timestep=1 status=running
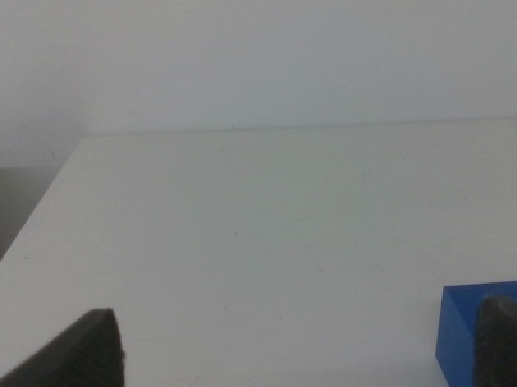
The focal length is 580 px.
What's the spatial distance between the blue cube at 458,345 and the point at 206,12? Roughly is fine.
41 cm
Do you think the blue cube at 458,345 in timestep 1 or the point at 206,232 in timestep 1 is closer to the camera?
the blue cube at 458,345 in timestep 1
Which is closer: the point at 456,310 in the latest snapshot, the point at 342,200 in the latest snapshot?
the point at 456,310 in the latest snapshot
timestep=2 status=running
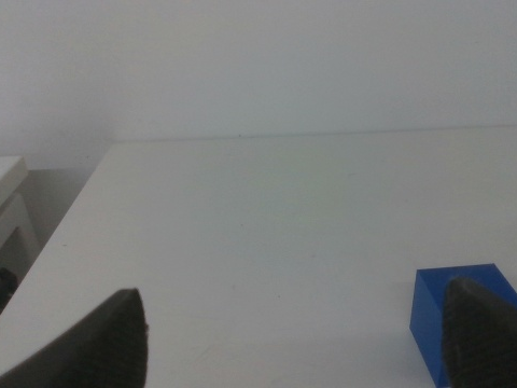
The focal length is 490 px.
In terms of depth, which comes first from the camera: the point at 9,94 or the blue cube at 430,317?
the blue cube at 430,317
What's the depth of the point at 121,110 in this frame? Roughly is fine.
61 cm
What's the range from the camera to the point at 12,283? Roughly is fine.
47 cm
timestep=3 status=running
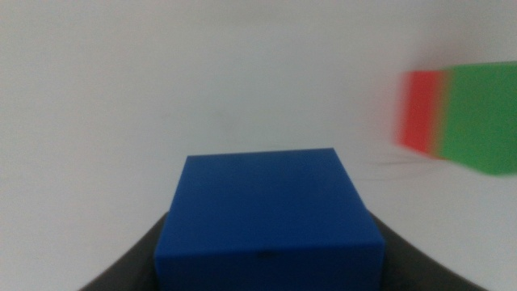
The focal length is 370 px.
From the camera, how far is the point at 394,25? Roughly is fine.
23 cm
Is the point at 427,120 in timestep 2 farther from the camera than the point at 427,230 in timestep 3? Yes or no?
yes
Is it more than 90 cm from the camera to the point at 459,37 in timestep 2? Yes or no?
no
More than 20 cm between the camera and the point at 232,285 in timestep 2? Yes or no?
yes
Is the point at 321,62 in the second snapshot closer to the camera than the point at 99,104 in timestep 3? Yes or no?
no
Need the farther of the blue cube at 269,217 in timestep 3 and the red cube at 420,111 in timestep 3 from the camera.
the red cube
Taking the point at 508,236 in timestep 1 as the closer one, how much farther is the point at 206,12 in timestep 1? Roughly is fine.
14 cm
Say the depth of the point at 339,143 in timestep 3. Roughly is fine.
24 cm
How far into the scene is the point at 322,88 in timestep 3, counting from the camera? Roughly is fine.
23 cm
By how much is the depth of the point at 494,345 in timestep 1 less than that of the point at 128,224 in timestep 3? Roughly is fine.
13 cm
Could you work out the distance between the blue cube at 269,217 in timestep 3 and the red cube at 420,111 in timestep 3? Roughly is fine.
16 cm
